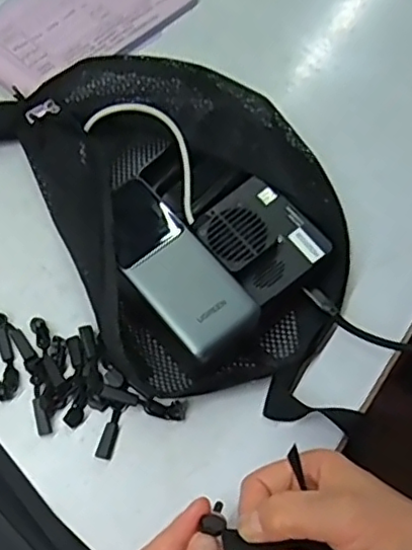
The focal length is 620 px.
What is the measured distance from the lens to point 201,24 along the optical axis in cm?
57.6

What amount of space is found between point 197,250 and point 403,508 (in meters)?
0.20

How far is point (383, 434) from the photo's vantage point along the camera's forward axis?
1152 mm

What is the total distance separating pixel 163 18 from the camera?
0.57 metres

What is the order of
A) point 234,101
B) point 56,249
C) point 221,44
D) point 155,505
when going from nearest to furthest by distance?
point 155,505 → point 56,249 → point 234,101 → point 221,44

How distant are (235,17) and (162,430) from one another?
14.66 inches

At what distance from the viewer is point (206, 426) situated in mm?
396

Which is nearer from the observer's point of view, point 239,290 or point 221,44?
point 239,290

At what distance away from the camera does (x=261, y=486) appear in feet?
1.07

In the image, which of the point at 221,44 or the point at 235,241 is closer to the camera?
the point at 235,241

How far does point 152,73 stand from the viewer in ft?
1.66

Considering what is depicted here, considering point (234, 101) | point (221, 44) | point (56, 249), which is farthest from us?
point (221, 44)

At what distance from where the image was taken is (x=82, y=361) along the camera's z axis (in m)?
0.40

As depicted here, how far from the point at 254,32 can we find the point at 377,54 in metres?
0.11

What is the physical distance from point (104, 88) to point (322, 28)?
0.22m

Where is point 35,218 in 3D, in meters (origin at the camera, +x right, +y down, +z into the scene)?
(-0.126, -0.041, 0.458)

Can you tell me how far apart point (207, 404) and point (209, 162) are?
0.579ft

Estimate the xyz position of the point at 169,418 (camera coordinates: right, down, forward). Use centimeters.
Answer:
(-2.4, 9.3, 39.3)

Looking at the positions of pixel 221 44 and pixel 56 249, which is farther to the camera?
pixel 221 44

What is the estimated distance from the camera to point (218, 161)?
1.522 ft

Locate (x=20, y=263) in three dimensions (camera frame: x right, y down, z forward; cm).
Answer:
(-13.3, -0.7, 43.9)

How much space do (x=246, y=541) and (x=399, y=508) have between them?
0.07 metres

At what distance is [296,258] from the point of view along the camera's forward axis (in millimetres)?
423
